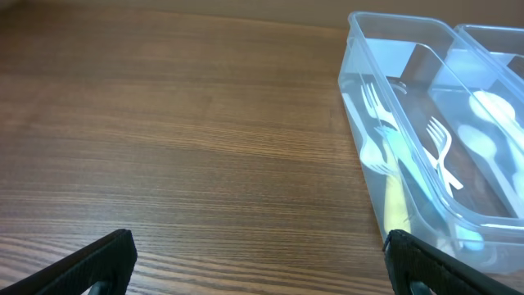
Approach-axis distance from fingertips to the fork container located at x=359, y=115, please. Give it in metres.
0.220

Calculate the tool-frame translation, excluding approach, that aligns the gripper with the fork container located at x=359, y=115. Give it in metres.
right: 0.113, down: 0.028

